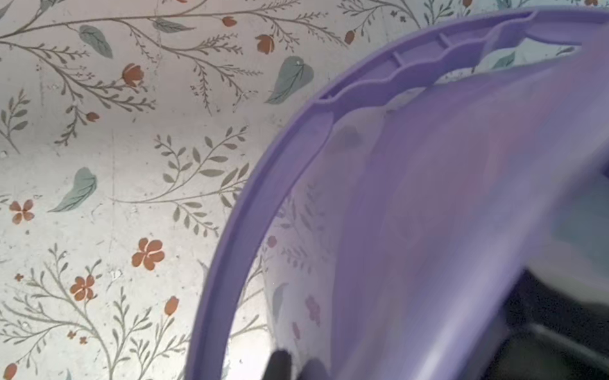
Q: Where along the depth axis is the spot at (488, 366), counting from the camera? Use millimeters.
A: Approx. 65 mm.
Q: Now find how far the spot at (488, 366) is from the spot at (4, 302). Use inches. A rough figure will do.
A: Approx. 10 in.
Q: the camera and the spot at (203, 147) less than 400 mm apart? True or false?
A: True.
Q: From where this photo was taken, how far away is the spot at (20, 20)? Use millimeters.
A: Approx. 227 mm.
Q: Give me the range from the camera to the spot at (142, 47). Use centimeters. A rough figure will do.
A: Approx. 24 cm.
